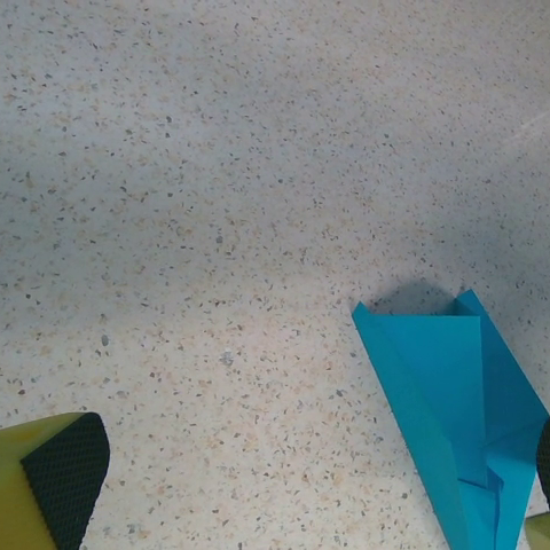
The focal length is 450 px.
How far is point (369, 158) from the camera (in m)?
0.343
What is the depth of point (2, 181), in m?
0.226
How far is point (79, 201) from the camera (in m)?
0.240
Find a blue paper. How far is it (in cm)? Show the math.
Location: (469, 411)
Opposite edges: (428, 315), (519, 529)
Size in pixels = sqrt((519 - 428)**2 + (529 - 315)**2) = 233 px
Physical size ~ 14.3 cm
Distance = focal length * physical size / size in pixels = 450 * 14.3 / 233 = 27.6 cm
